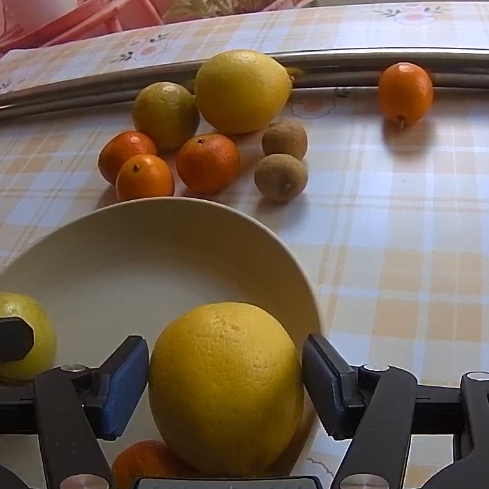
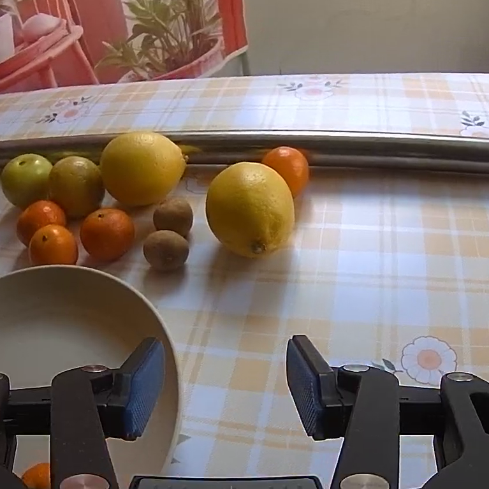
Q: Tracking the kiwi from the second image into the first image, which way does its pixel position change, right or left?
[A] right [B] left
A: A
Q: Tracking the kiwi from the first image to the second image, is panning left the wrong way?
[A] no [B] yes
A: A
